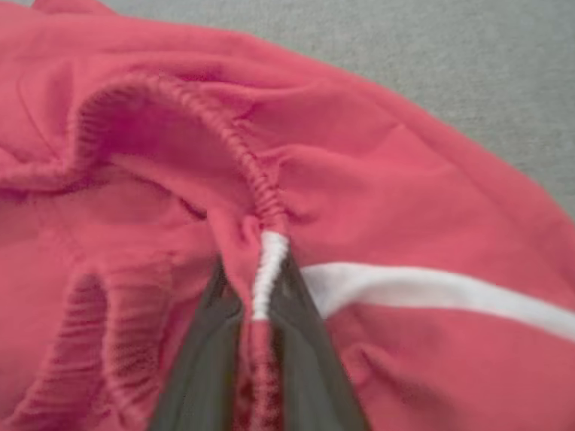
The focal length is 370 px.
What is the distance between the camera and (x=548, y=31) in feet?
0.53

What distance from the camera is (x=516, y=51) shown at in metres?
0.16

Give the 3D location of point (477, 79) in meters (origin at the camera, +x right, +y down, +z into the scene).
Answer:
(0.076, -0.055, 0.154)

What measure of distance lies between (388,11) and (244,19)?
7.1cm

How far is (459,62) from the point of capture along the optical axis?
6.23 inches

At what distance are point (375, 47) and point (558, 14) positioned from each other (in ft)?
0.26

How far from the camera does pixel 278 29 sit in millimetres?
180

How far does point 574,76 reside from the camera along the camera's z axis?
15.0 cm

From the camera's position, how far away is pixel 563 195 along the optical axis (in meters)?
0.13

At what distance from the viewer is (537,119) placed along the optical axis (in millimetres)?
143

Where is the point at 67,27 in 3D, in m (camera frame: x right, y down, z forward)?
(-0.083, -0.072, 0.132)

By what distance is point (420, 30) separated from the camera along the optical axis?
0.556ft

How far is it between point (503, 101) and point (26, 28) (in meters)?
0.19

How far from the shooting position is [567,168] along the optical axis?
135 millimetres

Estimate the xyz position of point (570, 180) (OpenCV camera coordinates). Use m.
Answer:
(0.098, -0.012, 0.133)
